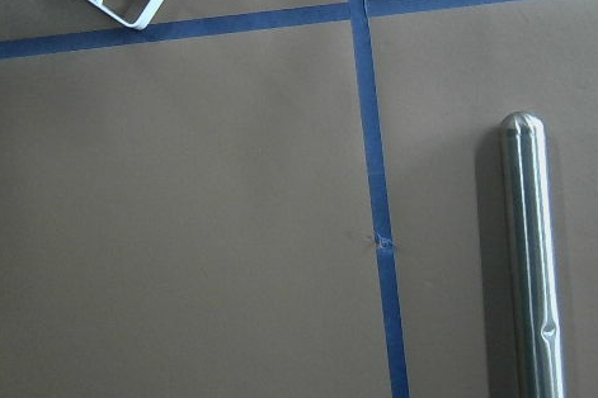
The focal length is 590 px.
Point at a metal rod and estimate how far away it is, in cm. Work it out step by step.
Location: (542, 392)
Edges: (513, 273), (555, 270)
Size in pixels = √((555 − 513)² + (273 − 270)²) = 42 px
True size ≈ 2.2 cm
Distance = focal length × true size / size in pixels = 590 × 2.2 / 42 = 30.9 cm
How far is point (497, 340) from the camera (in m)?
0.342
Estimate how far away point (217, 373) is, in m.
0.343
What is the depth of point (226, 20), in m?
0.334
